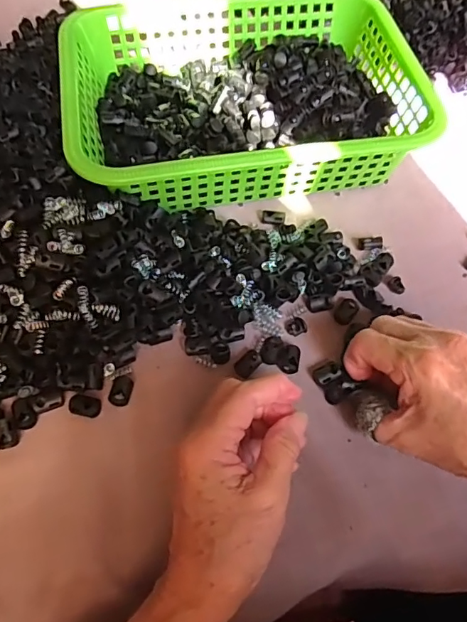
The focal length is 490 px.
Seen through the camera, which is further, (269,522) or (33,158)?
(33,158)

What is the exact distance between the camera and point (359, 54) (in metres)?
0.484

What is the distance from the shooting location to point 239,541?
24.6cm

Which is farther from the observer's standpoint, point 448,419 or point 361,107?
point 361,107

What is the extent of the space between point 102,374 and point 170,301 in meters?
0.071

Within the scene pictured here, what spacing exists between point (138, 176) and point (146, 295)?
0.092 meters

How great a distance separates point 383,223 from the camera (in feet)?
1.405

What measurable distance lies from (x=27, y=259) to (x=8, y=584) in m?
0.201

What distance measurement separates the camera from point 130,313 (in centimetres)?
36.1

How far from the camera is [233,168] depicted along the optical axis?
0.378 metres

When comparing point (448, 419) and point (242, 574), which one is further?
point (448, 419)

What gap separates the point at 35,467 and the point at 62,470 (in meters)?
0.017

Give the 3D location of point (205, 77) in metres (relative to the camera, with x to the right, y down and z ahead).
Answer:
(-0.027, -0.222, 0.465)

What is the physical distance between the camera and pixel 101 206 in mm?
359

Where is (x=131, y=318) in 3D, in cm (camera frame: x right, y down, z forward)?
(-7.5, 0.6, 35.9)

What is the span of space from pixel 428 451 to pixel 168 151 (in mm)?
304

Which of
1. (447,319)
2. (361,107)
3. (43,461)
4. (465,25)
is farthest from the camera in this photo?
(465,25)

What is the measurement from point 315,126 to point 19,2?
0.418 meters

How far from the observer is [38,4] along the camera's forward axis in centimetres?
58.2

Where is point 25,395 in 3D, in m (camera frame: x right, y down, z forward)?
(-0.142, 0.058, 0.339)

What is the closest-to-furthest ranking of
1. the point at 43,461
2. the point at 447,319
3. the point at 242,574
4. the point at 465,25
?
1. the point at 242,574
2. the point at 43,461
3. the point at 447,319
4. the point at 465,25

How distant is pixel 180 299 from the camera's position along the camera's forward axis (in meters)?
0.368

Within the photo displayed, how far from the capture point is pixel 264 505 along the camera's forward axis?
252 millimetres
